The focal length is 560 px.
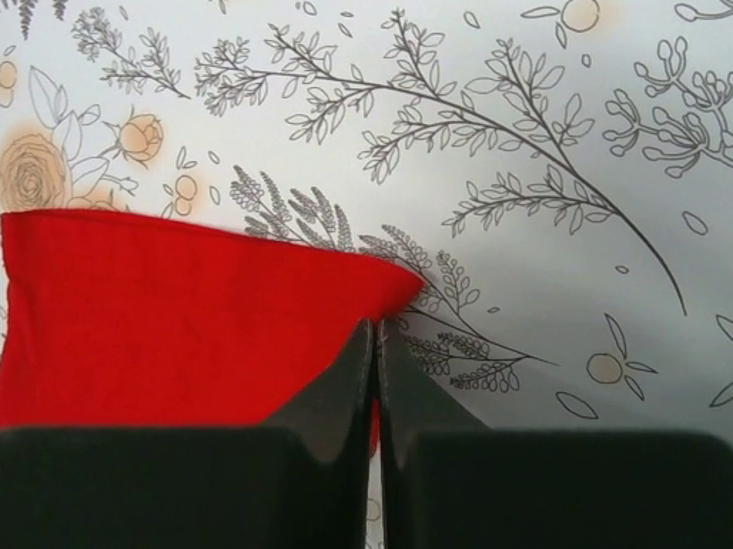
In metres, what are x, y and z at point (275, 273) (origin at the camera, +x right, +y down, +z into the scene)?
(-0.028, -0.001, 0.175)

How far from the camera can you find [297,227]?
17.3cm

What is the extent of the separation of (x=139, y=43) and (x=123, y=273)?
0.080 metres

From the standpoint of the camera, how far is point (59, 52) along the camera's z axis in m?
0.206

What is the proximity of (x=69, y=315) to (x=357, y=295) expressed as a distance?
11.7 centimetres

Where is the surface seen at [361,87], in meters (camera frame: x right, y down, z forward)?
(-0.001, -0.054, 0.161)

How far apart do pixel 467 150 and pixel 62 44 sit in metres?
0.158

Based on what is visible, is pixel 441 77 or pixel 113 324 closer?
pixel 441 77

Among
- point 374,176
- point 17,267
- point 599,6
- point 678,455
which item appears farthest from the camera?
point 17,267

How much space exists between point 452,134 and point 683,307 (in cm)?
7.3

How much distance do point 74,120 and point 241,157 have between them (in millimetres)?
75

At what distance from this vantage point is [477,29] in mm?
147

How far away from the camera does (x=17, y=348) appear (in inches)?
8.73

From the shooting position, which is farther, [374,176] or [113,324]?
[113,324]

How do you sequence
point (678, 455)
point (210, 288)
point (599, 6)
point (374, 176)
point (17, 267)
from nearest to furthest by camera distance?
point (678, 455) → point (599, 6) → point (374, 176) → point (210, 288) → point (17, 267)

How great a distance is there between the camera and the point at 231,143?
17.9cm

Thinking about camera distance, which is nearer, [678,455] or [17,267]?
[678,455]

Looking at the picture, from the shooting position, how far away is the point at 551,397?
14.8cm

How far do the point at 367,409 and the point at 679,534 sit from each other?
0.060 m

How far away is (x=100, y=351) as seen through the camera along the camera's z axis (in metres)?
0.206

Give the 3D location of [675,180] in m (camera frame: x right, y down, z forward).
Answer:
(0.074, -0.023, 0.132)

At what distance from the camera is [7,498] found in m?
0.032

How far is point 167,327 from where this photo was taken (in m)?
0.193
